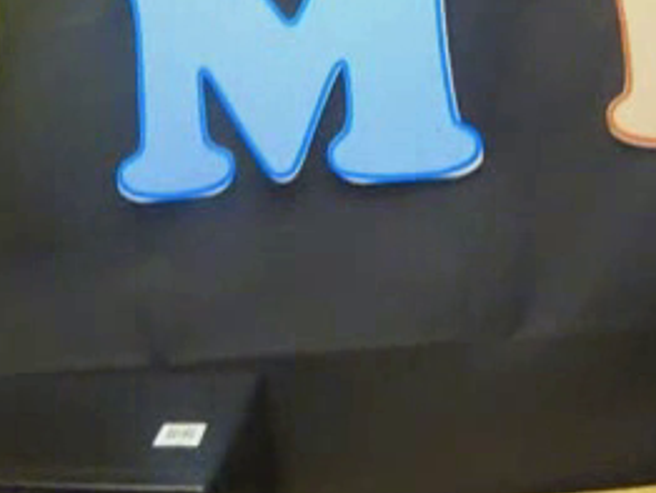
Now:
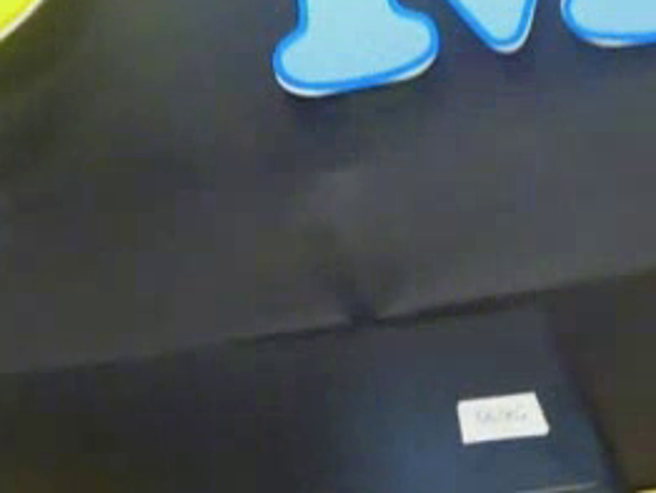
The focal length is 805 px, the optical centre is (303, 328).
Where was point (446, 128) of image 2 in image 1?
[235, 233]
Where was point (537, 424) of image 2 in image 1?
[194, 440]
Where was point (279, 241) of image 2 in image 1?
[104, 302]
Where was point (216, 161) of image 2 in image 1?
[68, 240]
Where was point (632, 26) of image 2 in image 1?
[378, 169]
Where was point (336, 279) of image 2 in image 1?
[141, 332]
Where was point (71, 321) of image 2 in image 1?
out of view
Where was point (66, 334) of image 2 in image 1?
out of view
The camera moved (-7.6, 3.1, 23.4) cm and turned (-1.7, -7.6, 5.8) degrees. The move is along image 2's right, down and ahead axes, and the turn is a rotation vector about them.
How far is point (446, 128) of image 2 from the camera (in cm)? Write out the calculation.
In image 1: (235, 233)
Lens distortion: too large to triangulate
Estimated depth ≈ 51.3 cm
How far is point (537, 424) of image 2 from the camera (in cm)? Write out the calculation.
In image 1: (194, 440)
Lens distortion: too large to triangulate
Estimated depth ≈ 27.7 cm
